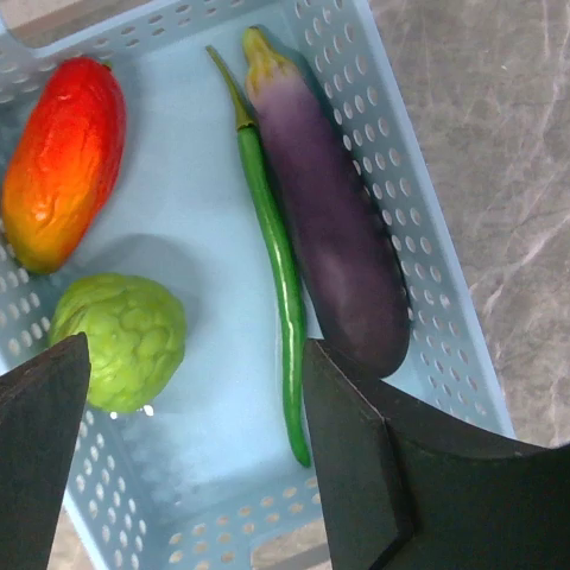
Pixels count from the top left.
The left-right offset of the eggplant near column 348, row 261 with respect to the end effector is 75 millimeters to the right.
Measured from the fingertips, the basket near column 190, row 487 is 209 millimeters away.
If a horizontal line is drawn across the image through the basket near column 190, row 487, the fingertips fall above it.
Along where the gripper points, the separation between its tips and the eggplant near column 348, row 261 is 101 millimeters.
